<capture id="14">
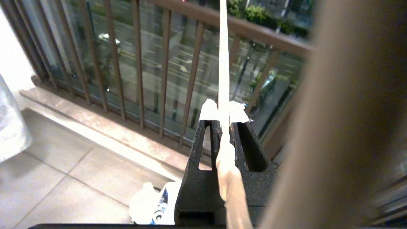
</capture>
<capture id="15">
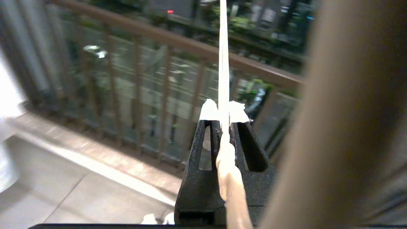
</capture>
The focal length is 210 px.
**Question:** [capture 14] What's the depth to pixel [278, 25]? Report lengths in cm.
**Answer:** Depth: 57.7 centimetres.

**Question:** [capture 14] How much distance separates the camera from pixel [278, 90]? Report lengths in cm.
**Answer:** Around 70.2 centimetres.

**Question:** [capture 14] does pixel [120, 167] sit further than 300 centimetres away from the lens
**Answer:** Nope

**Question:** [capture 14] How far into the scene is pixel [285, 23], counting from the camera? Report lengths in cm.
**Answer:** It's about 57.1 centimetres away.

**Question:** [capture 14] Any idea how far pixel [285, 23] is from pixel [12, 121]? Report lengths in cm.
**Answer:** approx 104.4 centimetres

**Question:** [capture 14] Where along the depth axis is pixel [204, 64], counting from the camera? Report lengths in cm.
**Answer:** About 75.9 centimetres.

